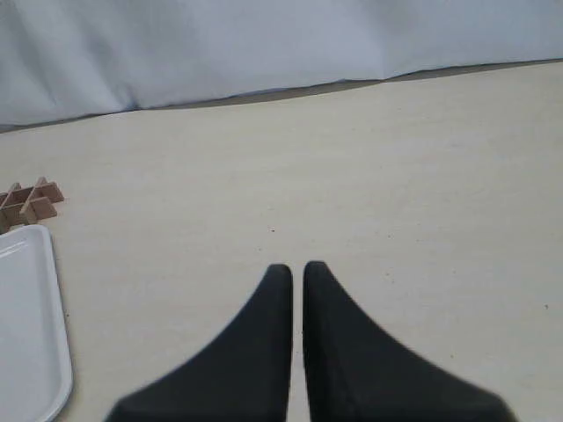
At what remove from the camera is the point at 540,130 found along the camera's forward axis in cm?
49.3

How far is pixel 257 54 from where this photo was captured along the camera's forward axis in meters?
0.646

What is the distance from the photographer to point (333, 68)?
65.1cm

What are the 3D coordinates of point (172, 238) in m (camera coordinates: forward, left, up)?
(0.426, 0.106, -0.044)

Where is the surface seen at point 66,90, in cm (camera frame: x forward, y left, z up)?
(69.4, 34.0, 16.3)

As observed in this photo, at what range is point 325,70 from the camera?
2.149 ft

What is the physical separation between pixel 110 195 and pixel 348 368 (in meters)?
0.492

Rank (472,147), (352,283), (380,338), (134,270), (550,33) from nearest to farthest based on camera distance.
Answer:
(380,338) < (352,283) < (134,270) < (472,147) < (550,33)

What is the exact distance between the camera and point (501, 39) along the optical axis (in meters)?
0.605

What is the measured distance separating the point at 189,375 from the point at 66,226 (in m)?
0.460

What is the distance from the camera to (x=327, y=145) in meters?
0.537

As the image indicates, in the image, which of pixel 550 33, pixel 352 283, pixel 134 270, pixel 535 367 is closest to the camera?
pixel 535 367

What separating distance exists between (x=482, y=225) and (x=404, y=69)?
34.1cm

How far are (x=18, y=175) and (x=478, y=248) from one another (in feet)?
1.843

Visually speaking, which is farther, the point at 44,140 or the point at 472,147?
the point at 44,140

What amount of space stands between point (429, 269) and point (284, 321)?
285mm

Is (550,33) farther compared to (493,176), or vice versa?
(550,33)

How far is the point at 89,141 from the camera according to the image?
650 mm

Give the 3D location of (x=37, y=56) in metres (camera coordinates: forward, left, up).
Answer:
(0.665, 0.369, 0.208)

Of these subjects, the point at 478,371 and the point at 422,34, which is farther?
the point at 422,34

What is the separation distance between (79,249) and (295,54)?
40.1 cm

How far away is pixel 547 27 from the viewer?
591mm

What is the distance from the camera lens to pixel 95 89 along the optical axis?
69.4cm
